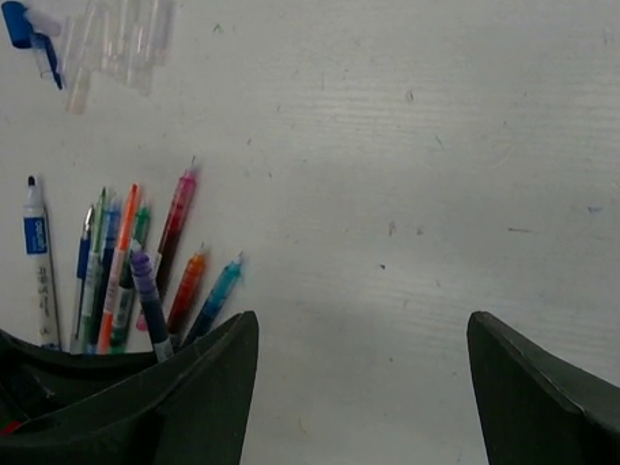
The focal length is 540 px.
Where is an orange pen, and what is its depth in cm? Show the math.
Pixel: (191, 279)
Edges: (173, 333), (202, 248)
Apparent size = √((202 - 173)² + (333 - 248)²) = 90 px
True size ≈ 5.9 cm
Depth = focal length × true size / apparent size = 540 × 5.9 / 90 = 35.4 cm
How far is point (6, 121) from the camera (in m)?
0.417
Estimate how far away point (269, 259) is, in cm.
30.7
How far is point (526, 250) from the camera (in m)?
0.239
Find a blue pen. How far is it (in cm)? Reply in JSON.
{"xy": [230, 273], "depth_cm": 32.1}
